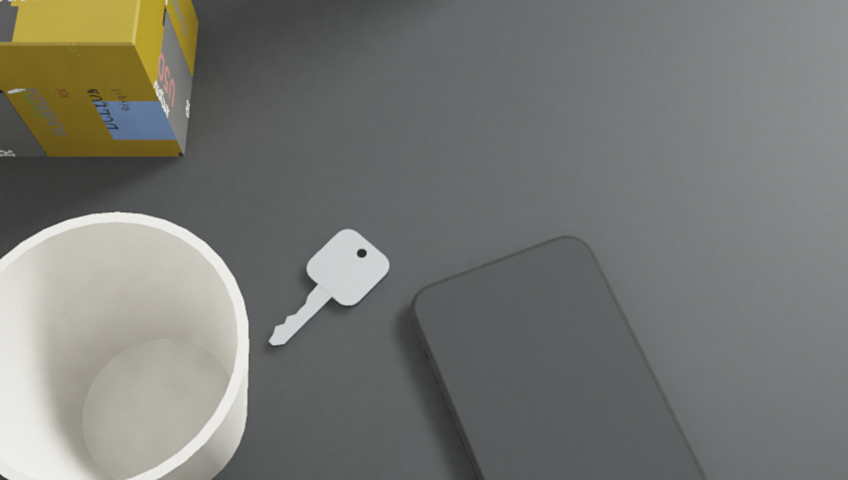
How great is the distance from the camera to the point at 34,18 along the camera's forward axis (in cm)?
34.7

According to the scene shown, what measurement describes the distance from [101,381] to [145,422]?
0.02 m

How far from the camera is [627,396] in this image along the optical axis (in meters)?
0.37

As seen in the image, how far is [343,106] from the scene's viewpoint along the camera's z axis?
1.387ft

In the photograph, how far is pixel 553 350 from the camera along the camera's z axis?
0.37m

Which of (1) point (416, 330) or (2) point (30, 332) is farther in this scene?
(1) point (416, 330)

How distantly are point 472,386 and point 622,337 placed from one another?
2.22 inches

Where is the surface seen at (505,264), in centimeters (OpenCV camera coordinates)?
(3.0, 0.9, 38.6)

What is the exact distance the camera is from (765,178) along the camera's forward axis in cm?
40.9

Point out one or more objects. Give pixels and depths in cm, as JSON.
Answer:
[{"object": "key", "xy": [337, 280], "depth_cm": 38.9}]

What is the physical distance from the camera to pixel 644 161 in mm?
412

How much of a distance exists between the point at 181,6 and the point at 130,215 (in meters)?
0.12

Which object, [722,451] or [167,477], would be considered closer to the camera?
[167,477]

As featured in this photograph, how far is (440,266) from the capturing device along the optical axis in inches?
15.54

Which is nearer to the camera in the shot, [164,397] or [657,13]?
[164,397]

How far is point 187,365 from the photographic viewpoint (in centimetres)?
37.5

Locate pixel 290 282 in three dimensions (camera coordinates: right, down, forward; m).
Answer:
(-0.050, 0.016, 0.392)

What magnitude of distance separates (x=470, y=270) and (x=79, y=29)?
158 millimetres
